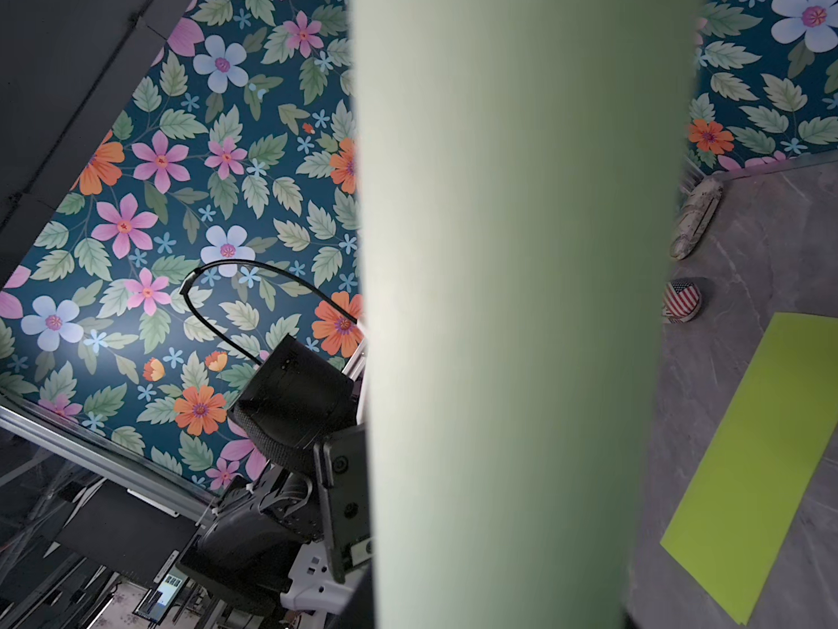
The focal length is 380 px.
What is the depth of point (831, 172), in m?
0.528
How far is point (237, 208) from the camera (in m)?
0.691
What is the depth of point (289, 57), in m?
0.680
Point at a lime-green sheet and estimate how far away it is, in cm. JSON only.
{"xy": [741, 499], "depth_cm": 39.8}
